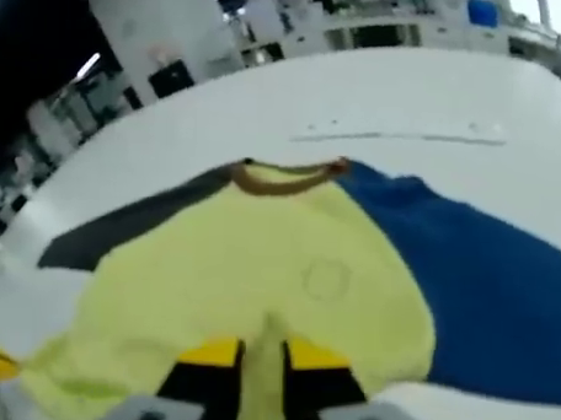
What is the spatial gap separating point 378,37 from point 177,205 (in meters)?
3.08

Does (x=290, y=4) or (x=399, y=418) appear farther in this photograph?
(x=290, y=4)

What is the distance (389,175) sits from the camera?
0.24 m

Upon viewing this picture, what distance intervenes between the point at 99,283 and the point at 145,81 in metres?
2.89

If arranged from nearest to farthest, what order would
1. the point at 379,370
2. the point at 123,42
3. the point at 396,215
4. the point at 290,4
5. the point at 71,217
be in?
the point at 379,370
the point at 396,215
the point at 71,217
the point at 290,4
the point at 123,42

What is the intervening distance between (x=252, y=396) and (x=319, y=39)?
2.24m

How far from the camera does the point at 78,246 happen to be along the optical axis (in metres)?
0.33

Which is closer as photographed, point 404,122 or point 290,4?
point 404,122

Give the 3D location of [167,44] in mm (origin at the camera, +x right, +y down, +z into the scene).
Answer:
(-1063, -1657, 1983)

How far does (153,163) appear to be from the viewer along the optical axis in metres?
0.45

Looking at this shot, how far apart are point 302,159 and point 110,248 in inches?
10.84

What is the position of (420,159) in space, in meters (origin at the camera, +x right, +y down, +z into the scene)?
(0.149, -0.054, 0.241)

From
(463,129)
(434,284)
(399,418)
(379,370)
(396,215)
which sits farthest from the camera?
(463,129)

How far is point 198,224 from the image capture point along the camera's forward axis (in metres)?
0.26

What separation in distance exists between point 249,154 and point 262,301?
22.6cm

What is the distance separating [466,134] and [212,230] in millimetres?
317

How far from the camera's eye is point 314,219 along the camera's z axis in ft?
0.71

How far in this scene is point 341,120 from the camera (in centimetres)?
33.9

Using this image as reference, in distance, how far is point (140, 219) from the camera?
0.31 m

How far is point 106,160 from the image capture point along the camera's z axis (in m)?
0.64

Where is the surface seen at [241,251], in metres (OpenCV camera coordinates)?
(-0.033, 0.035, 0.215)

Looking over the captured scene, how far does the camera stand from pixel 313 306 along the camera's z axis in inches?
6.32
